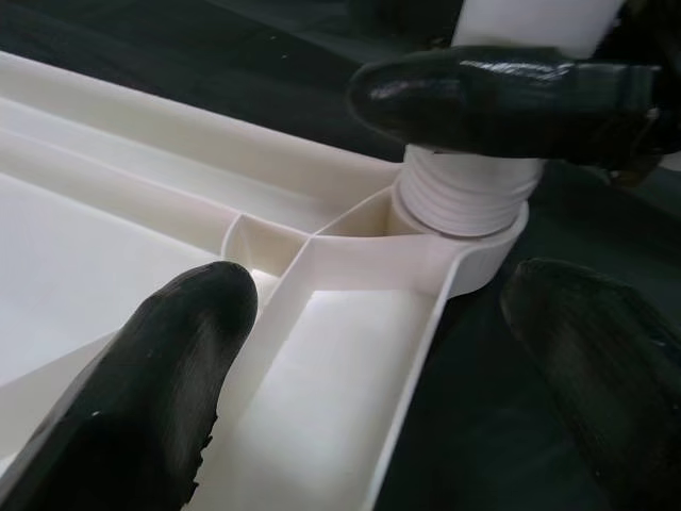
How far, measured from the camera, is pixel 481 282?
0.680 feet

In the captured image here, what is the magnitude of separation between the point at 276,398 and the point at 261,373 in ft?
0.04

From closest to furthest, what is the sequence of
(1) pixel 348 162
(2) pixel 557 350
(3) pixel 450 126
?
(2) pixel 557 350 → (3) pixel 450 126 → (1) pixel 348 162

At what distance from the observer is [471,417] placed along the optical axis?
0.18 m

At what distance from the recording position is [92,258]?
21.4cm

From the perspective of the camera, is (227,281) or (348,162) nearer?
(227,281)

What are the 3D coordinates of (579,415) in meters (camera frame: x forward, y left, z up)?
(0.074, -0.041, -0.029)

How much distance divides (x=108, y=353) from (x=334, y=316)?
131 mm

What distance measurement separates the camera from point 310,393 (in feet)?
0.55

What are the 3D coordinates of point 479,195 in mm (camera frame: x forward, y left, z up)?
(165, -51, 22)

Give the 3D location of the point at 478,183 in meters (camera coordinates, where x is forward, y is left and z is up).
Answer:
(0.162, -0.050, 0.026)

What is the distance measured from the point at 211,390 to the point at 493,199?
0.13m

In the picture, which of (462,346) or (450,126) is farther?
(462,346)

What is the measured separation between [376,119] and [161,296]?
0.08 metres

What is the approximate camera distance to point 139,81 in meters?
0.37

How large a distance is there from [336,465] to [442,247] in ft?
0.31

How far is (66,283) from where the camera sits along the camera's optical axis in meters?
0.20

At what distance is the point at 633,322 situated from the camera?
0.218ft

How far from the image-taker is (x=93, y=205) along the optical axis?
0.23 metres

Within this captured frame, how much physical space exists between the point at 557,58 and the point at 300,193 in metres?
0.16

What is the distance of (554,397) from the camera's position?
0.270 feet

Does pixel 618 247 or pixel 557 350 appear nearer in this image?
pixel 557 350

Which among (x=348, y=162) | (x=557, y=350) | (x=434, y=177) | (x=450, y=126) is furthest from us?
(x=348, y=162)
